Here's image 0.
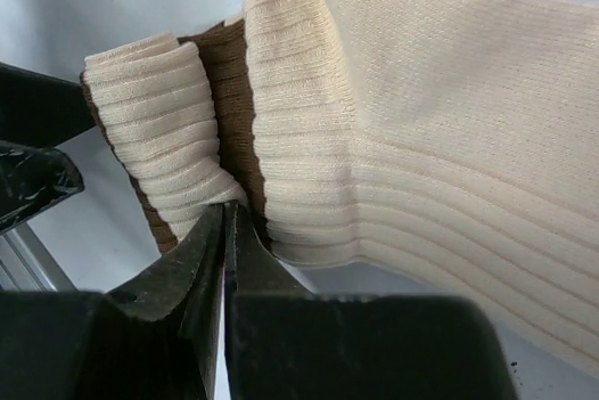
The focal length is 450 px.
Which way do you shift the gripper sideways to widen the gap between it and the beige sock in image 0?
left
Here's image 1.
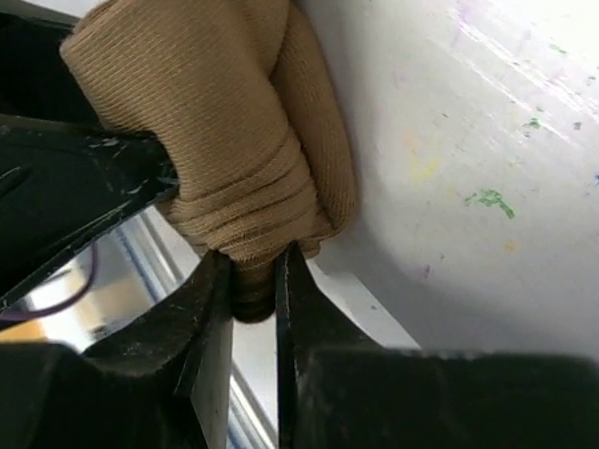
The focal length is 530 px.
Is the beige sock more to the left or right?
left
